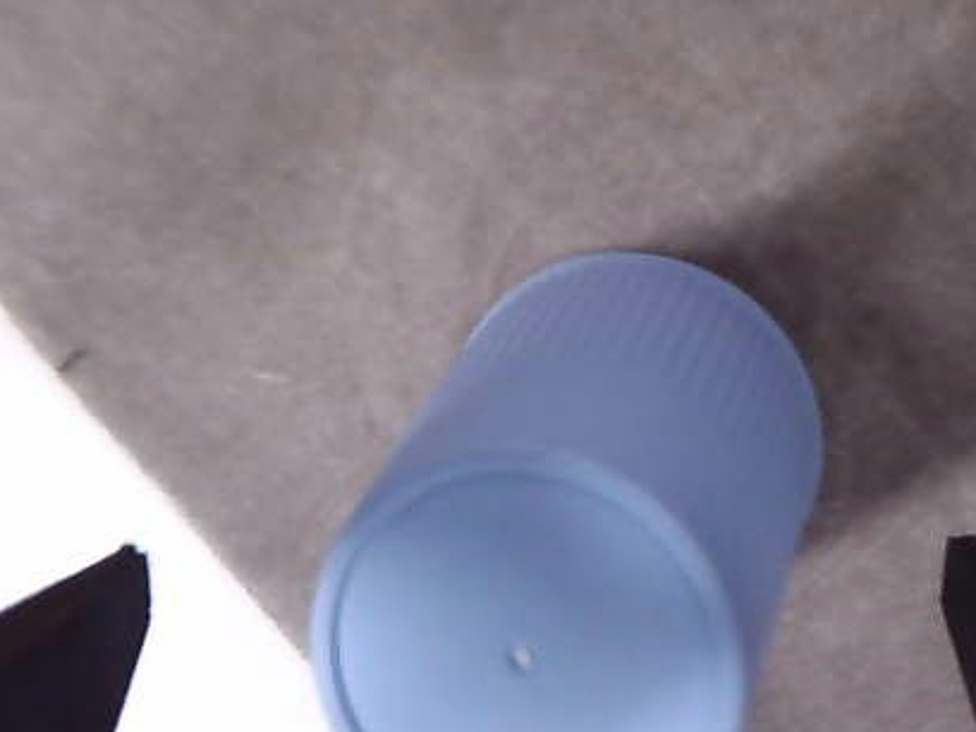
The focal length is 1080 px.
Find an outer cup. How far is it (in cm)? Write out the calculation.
Pixel: (556, 577)
Opposite edges: (367, 494), (771, 621)
Span in pixels = √((771 − 367)² + (621 − 494)²) = 423 px
Physical span ≈ 5.5 cm
Depth = focal length × physical span / span in pixels = 1080 × 5.5 / 423 = 14.0 cm
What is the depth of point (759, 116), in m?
0.225
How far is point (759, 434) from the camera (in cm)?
17.3
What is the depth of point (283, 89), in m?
0.245
